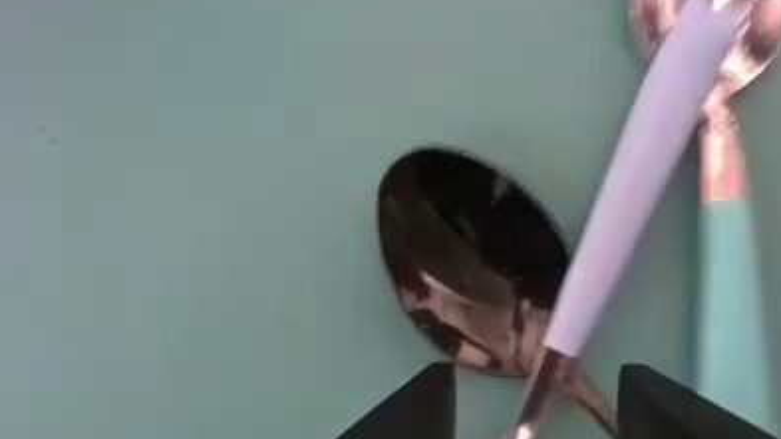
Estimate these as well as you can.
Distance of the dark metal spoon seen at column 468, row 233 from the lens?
13.8 centimetres
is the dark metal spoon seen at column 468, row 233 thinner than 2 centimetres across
no
